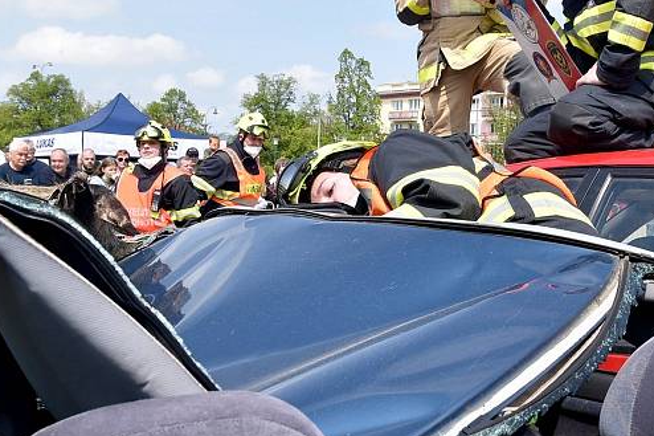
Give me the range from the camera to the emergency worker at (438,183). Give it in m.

Roughly 2.74 m

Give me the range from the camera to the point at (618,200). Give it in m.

Roughly 3.01 m

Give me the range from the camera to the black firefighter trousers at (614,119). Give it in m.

Roughly 3.47 m

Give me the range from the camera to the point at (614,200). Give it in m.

Roughly 3.02 m

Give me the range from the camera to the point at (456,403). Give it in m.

Roughly 1.79 m

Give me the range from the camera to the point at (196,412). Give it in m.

Roughly 1.54 m

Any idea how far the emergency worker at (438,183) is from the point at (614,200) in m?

Roughly 0.53 m

